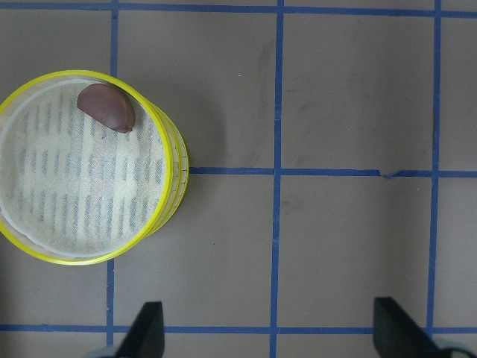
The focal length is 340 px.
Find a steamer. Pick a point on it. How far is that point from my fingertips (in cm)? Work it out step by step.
Where the fingertips would meet: at (266, 306), depth ≈ 16.0 cm
Steamer: at (177, 174), depth ≈ 42.6 cm
Ahead = object depth - fingertip depth = 42.6 - 16.0 = 26.6 cm
Right of the fingertips ≈ -9.2 cm
Down from the fingertips ≈ -6.2 cm
Total distance = √(ahead² + right² + down²) = √(26.6² + (-9.2)² + (-6.2)²) = 28.8 cm
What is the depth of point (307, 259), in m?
0.516
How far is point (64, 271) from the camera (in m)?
0.510
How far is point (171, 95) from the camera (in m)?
0.506
